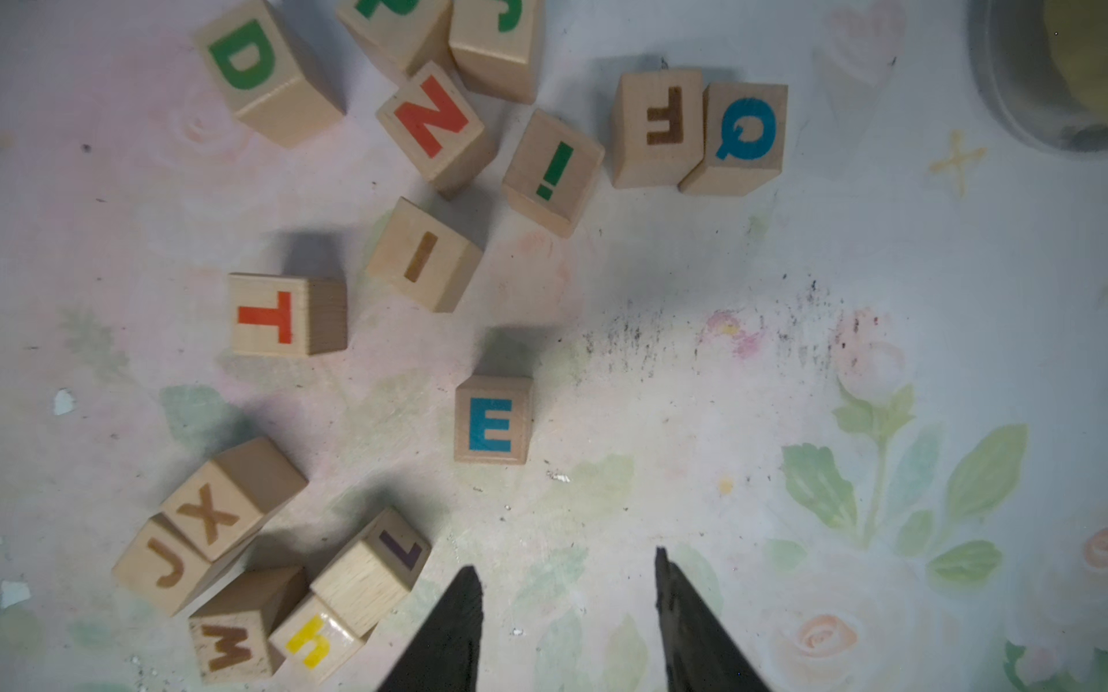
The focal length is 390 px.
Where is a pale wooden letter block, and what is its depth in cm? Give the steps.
Position in the image: (548, 185)
Opposite edges: (514, 155), (591, 192)
Apparent span = sqrt((591 - 514)^2 + (192 - 155)^2) = 85 px
True span: about 3.1 cm
Depth = focal length * true span / apparent span = 390 * 3.1 / 85 = 14.2 cm
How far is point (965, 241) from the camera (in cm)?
18.1
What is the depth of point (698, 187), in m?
0.166
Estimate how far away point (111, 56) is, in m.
0.164
